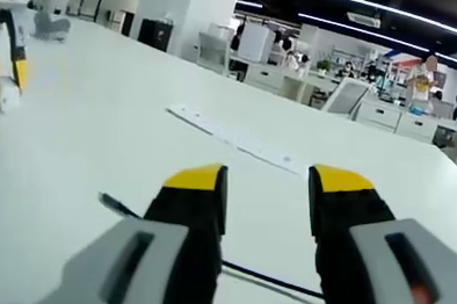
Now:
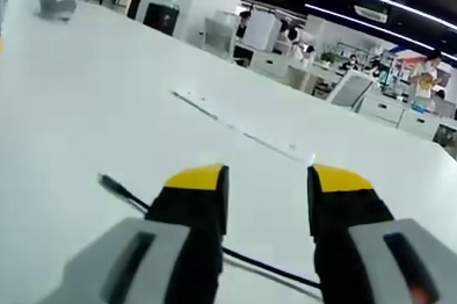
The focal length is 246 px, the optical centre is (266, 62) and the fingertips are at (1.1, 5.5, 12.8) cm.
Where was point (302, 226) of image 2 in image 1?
[298, 237]
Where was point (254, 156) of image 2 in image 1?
[250, 169]
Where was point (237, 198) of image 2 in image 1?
[235, 206]
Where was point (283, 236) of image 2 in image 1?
[281, 247]
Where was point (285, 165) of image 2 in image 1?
[281, 177]
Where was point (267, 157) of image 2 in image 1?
[262, 170]
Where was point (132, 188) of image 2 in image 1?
[131, 206]
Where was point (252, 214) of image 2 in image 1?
[250, 225]
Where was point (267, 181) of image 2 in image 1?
[263, 193]
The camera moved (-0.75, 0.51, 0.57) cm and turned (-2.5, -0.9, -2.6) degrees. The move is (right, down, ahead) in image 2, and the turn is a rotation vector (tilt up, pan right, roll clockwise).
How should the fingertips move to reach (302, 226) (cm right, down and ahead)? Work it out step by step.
Same point in image 1: (298, 237)
Lens distortion: too large to triangulate
Estimated depth ≈ 20.7 cm
Right of the camera ≈ 3.6 cm
Down from the camera ≈ 16.8 cm
Offset = (right, down, depth) - fingertips = (3.6, 16.8, 20.7) - (1.1, 5.5, 12.8) = (2.5, 11.3, 7.9) cm
Is that point where the fingertips would close? no
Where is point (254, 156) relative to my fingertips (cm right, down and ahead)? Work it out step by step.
Same point in image 1: (250, 169)
Lens distortion: small
With the camera's turn undone = (250, 169) rotated by (2.5, 0.9, 2.6) degrees = (250, 156)
Disparity in x = 250 - 254 = -4 px, too small to triangulate
Estimated depth ≈ 33.8 cm
Right of the camera ≈ -1.7 cm
Down from the camera ≈ 13.7 cm
Offset = (right, down, depth) - fingertips = (-1.7, 13.7, 33.8) - (1.1, 5.5, 12.8) = (-2.8, 8.2, 21.0) cm
Is that point where the fingertips would close? no
